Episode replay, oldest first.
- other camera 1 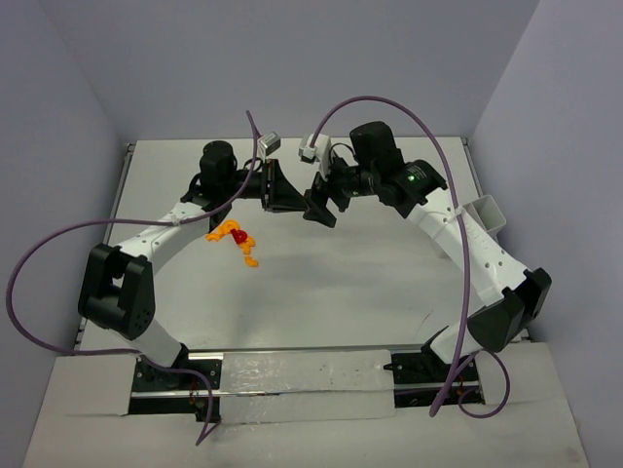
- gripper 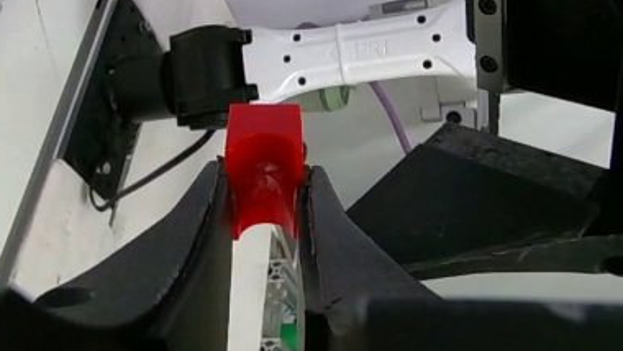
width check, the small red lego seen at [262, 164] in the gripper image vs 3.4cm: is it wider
nope

